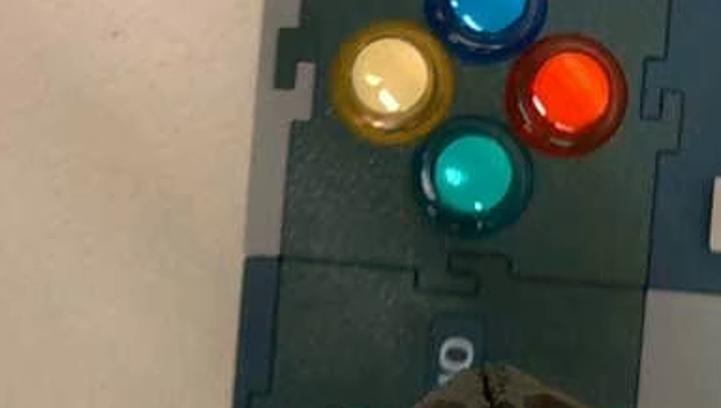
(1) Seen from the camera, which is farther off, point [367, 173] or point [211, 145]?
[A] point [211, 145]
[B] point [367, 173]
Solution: A
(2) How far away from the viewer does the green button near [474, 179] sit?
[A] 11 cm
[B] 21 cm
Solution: B
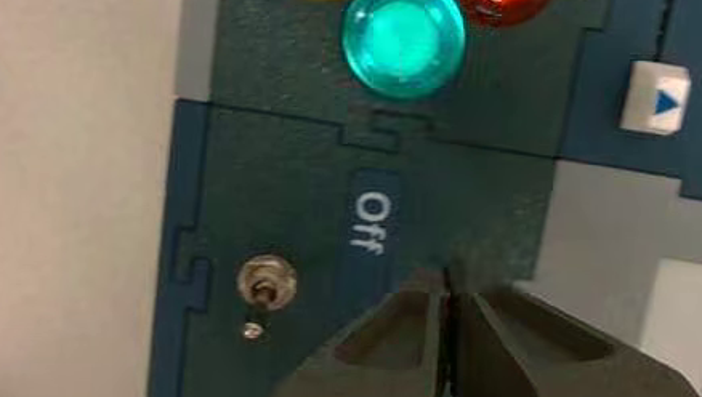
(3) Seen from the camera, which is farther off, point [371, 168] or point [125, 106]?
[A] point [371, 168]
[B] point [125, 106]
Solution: B
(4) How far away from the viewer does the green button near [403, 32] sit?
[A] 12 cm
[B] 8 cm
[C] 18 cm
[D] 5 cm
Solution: C
